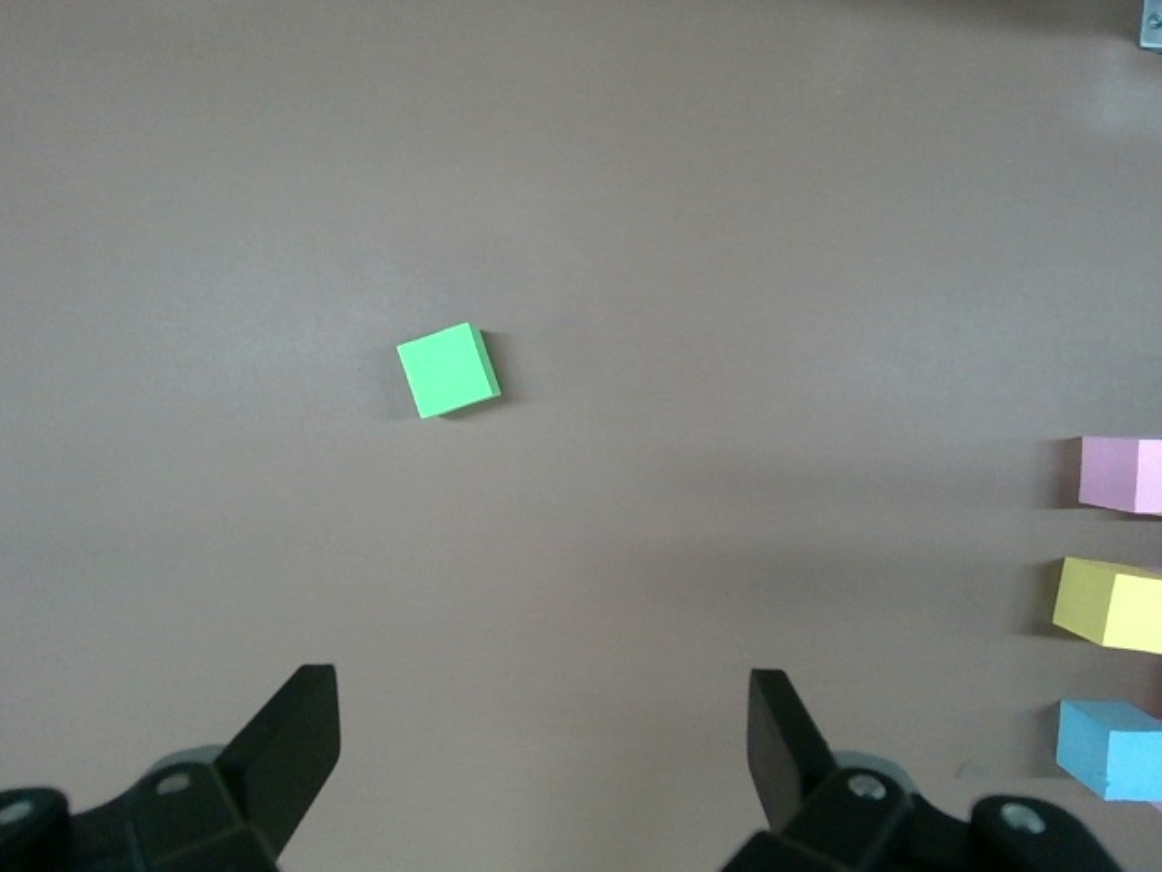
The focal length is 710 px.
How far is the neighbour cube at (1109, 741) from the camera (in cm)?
62.9
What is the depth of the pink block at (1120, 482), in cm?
58.8
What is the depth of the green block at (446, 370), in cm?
56.5
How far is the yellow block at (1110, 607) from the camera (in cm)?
59.7
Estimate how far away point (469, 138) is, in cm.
60.0
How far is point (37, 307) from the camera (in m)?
0.603
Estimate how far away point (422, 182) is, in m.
0.601
